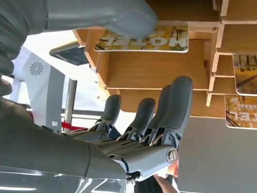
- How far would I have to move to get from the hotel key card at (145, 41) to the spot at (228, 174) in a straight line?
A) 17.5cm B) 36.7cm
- B)
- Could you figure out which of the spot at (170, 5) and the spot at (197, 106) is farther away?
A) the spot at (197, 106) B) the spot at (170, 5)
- A)
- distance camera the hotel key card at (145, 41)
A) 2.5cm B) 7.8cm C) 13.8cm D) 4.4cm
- C)
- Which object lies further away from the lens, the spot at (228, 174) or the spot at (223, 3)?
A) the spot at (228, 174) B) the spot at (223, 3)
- A)
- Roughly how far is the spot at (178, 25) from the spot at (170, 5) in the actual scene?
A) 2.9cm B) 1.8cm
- A)
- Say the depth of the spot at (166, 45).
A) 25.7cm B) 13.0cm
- B)
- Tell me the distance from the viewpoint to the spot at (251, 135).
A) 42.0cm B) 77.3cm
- A)
